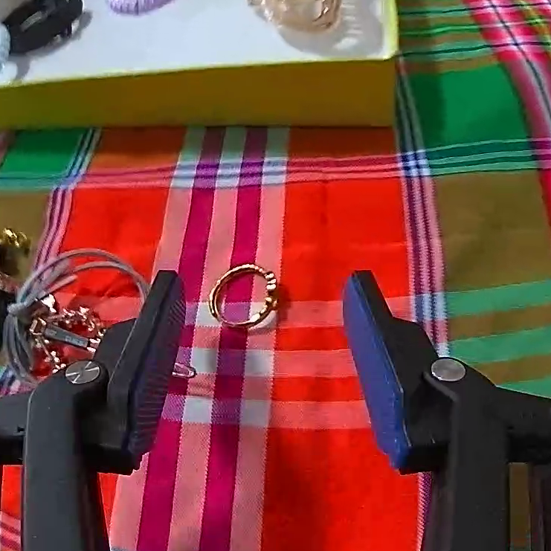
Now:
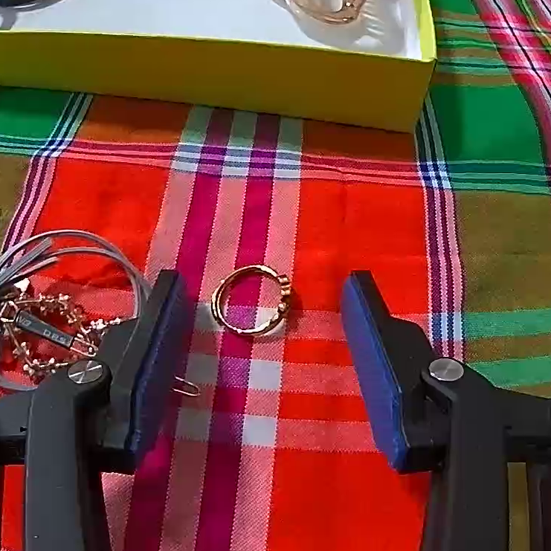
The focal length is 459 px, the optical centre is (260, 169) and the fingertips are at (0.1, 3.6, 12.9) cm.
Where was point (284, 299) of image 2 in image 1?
[271, 292]
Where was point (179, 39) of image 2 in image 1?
[170, 71]
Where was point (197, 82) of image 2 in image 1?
[190, 106]
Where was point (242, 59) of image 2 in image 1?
[226, 81]
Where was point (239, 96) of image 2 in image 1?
[227, 113]
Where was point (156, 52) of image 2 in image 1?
[151, 84]
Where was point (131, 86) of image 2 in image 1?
[133, 117]
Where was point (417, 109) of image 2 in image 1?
[392, 103]
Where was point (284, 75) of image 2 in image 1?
[265, 89]
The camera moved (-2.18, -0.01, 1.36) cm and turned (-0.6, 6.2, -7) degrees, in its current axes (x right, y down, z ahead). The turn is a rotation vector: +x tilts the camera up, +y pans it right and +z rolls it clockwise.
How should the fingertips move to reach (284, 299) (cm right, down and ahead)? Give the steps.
Same point in image 1: (271, 292)
Lens distortion: small
Corrected for the turn = (271, 292) rotated by (0.6, -6.2, 7) degrees = (207, 285)
Shift in x = 207 − 284 = -77 px
Pixels from centre = 207 − 260 = -53 px
Depth = (focal length × move right − pixels from centre × move ahead) / shift = (459 × (-2.18) − (-53) × 1.36) / (-77) = (-1000.62 − (-72.08)) / (-77) = -928.54 / (-77) = 12.1 cm
Right of the camera = (x − centre x) × depth / focal length = (284 − 260) × 12.1 / 459 = 0.6 cm
Down from the camera = (y − centre y) × depth / focal length = (299 − 169) × 12.1 / 459 = 3.4 cm
Offset = (right, down, depth) − fingertips = (0.6, 3.4, 12.1) − (0.1, 3.6, 12.9) = (0.5, -0.2, -0.8) cm
Would closing now pinch that exact spot? yes
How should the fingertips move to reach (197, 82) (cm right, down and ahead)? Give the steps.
Same point in image 1: (190, 106)
Lens distortion: small
Corrected for the turn = (190, 106) rotated by (0.6, -6.2, 7) degrees = (147, 88)
Shift in x = 147 − 197 = -50 px
Pixels from centre = 147 − 260 = -113 px
Depth = (focal length × move right − pixels from centre × move ahead) / shift = (459 × (-2.18) − (-113) × 1.36) / (-50) = (-1000.62 − (-153.68)) / (-50) = -846.94 / (-50) = 16.9 cm
Right of the camera = (x − centre x) × depth / focal length = (197 − 260) × 16.9 / 459 = -2.3 cm
Down from the camera = (y − centre y) × depth / focal length = (82 − 169) × 16.9 / 459 = -3.2 cm
Offset = (right, down, depth) − fingertips = (-2.3, -3.2, 16.9) − (0.1, 3.6, 12.9) = (-2.4, -6.8, 4.0) cm
Would closing now pinch that exact spot? no
